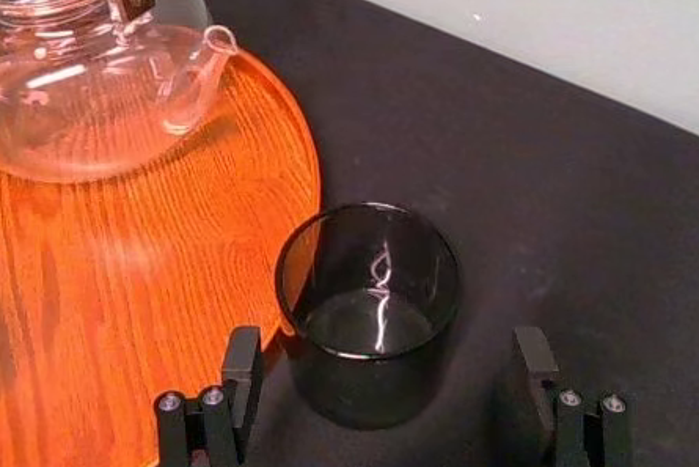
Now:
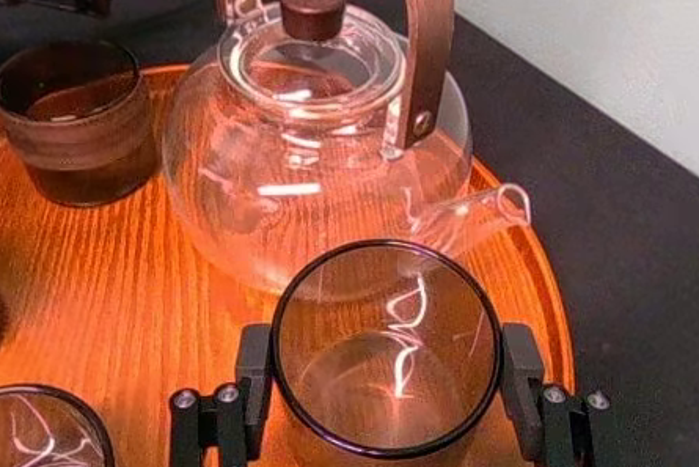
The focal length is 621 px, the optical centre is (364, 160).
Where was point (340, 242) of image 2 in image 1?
[109, 118]
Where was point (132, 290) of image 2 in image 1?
out of view
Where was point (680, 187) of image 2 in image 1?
[418, 38]
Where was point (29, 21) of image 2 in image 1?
out of view
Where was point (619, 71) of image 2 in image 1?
out of view
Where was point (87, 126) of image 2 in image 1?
out of view
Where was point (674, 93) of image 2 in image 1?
out of view
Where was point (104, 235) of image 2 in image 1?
out of view
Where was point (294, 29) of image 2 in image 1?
out of view
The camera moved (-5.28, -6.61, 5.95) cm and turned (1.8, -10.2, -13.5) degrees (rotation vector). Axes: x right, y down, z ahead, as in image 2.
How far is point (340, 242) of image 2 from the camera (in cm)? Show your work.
Match in image 1: (109, 118)
Lens distortion: small
With the camera's turn undone = (109, 118) rotated by (-1.8, 10.2, 13.5) degrees = (244, 97)
Shift in y = 97 - 242 = -145 px
Pixels from centre = 97 - 160 = -63 px
Depth = (focal length * move down - pixels from centre * move ahead) / shift = (621 * (-6.61) - (-63) * 5.95) / (-145) = (-4104.81 - (-374.85)) / (-145) = -3729.96 / (-145) = 25.7 cm
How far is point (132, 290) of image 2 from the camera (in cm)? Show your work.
Match in image 1: out of view, so can't triangulate
Depth ~ 28.3 cm
